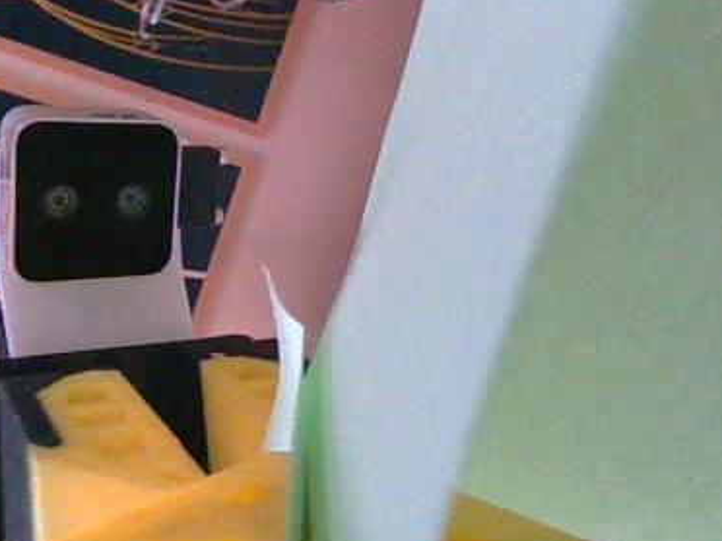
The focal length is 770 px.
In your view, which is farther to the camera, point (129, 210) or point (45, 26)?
point (45, 26)

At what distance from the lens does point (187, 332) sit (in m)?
0.217

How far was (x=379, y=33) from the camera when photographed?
0.691 m

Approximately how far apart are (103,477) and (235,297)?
602mm

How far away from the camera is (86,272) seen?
0.199 metres

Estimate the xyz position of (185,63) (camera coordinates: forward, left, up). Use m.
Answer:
(0.659, 0.156, 0.184)

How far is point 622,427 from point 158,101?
0.561m

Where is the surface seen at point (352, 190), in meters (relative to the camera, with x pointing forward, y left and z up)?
(0.716, 0.009, 0.075)

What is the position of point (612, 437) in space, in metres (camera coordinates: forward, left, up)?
(0.188, -0.058, -0.038)

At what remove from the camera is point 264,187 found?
70.1 cm

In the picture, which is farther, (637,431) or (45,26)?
(45,26)

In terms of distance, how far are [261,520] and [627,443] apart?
0.447ft

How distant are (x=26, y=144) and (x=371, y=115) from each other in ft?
1.786

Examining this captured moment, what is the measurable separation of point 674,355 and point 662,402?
11mm

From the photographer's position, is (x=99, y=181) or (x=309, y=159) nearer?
(x=99, y=181)

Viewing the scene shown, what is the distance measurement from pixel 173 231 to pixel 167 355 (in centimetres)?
3.4

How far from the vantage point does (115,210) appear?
0.647ft

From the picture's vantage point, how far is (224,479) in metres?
0.082

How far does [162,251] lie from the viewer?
0.682 feet

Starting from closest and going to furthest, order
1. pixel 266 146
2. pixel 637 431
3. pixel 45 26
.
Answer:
pixel 637 431 → pixel 45 26 → pixel 266 146

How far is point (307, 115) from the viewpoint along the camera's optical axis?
0.695m

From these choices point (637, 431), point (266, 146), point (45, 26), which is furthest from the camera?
point (266, 146)

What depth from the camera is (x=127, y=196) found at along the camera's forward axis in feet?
0.648
